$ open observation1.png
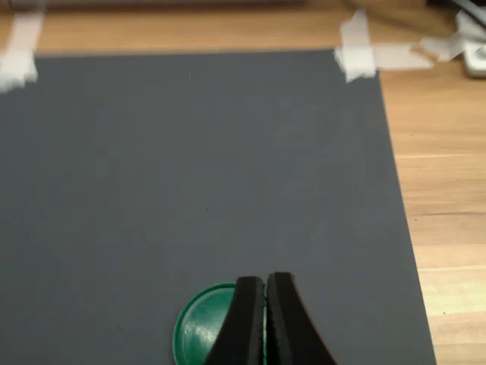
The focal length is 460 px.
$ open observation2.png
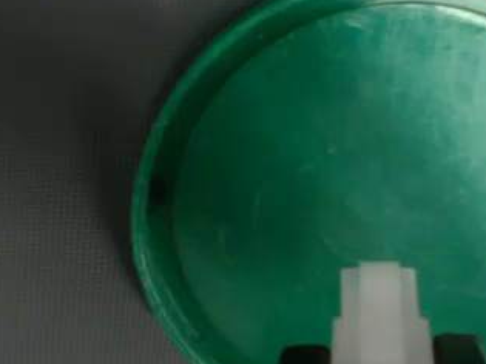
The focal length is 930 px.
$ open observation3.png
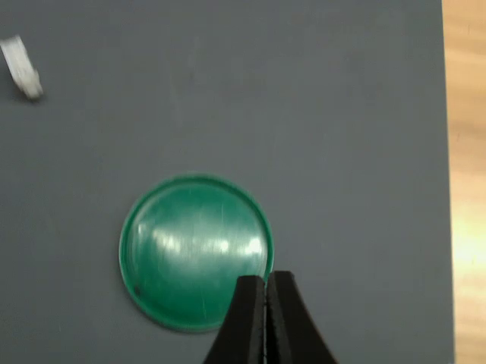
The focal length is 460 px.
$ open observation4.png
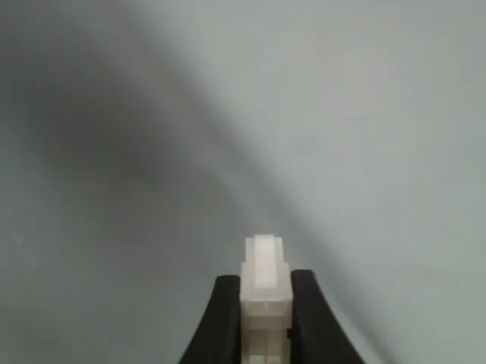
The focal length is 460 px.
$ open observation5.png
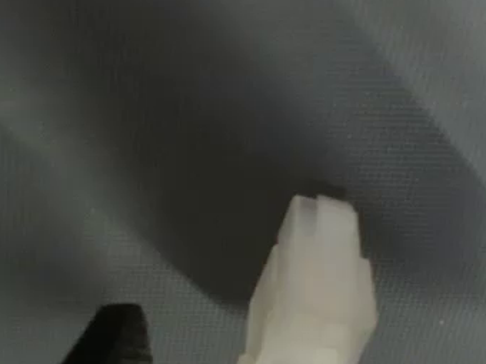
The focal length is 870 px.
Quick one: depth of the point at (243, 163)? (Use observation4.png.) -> 183 millimeters.
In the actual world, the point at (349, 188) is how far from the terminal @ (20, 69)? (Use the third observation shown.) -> 208 millimeters.
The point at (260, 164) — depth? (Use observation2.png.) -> 151 millimeters.
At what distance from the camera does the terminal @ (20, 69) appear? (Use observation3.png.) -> 267 millimeters.
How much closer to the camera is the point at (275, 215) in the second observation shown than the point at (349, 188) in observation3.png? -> 138 millimeters.
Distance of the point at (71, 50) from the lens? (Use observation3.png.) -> 301 millimeters.
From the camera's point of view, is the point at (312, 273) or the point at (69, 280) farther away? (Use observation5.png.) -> The point at (69, 280).
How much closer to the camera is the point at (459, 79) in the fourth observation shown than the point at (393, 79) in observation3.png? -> 139 millimeters.
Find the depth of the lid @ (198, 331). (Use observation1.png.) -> 362 millimeters.
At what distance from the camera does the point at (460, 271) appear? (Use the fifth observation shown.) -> 133 millimeters.
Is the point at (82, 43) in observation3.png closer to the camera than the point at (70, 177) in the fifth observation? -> No.
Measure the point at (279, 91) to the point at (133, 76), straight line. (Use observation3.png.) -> 95 millimeters.
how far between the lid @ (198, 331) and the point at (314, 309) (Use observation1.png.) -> 93 millimeters.
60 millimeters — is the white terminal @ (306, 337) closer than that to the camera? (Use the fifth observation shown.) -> No.
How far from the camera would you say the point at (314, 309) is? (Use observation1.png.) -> 371 millimeters.
